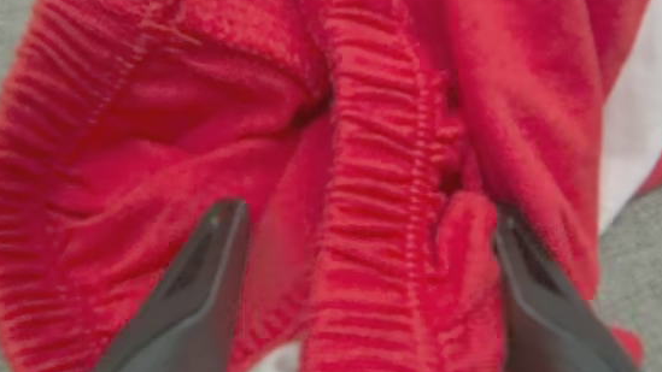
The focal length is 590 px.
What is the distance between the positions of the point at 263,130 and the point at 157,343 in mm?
49

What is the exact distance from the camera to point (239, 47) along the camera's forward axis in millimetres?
106

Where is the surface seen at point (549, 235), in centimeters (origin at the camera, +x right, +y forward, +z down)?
(3.6, 9.4, 0.8)

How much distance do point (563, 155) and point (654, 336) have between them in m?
0.04

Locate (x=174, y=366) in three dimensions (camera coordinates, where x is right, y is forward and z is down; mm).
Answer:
(-18, 72, 21)

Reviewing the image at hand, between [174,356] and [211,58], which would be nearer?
[174,356]

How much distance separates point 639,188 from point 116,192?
4.28 inches

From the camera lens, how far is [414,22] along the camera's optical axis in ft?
0.34

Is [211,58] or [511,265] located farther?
[211,58]

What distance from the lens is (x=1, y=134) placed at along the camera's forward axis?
0.349 ft

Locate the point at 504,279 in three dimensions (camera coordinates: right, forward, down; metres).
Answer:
(0.026, 0.086, 0.014)

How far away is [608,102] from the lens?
0.11m

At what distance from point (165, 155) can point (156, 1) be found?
29 mm

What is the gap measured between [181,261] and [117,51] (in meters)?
0.04

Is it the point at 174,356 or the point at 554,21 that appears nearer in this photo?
the point at 174,356

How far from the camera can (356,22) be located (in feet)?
0.33

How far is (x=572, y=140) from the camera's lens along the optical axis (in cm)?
9.7

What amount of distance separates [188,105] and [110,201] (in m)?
0.02

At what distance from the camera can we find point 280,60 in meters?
0.11

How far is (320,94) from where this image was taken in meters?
0.11

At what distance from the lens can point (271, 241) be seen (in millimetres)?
103
